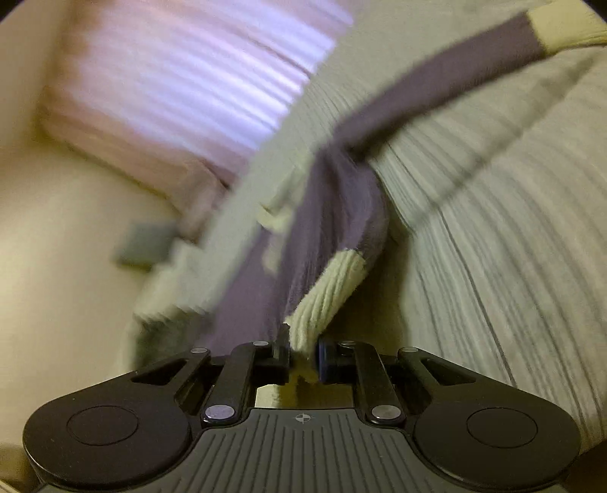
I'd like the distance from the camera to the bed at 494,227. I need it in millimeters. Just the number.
128
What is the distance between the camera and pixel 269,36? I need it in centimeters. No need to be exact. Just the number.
136
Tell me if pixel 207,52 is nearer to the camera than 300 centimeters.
Yes.
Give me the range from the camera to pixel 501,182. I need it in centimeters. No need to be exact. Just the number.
14
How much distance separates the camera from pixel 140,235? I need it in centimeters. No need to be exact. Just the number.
164
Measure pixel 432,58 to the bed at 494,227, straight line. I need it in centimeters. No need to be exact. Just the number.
26
